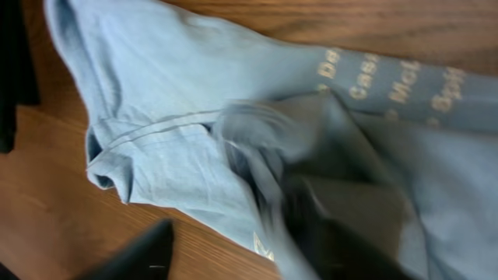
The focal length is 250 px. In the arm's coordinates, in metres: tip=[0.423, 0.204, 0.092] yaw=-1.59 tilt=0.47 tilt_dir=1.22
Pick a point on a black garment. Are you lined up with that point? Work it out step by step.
Black garment: at (18, 81)
Going straight down, the gripper lands at: (293, 171)
Gap right in the image ≈ -0.354 m
Gap up in the image ≈ 0.043 m
Image right, in the arm's axes = (cos(yaw), sin(yaw)) = (cos(-1.59), sin(-1.59)) = (-0.019, -1.000)
Image up, in the arm's axes = (-sin(yaw), cos(yaw)) = (1.000, -0.019)
Move = gap right × image right + gap up × image up = -0.354 × (-0.019, -1.000) + 0.043 × (1.000, -0.019) = (0.050, 0.353) m
Target = tip + move = (0.423, 0.204) + (0.050, 0.353) = (0.473, 0.557) m
Distance to move = √(0.050² + 0.353²) = 0.357 m
Lined up (within 0.02 m)? 0.357 ≥ 0.02, so no
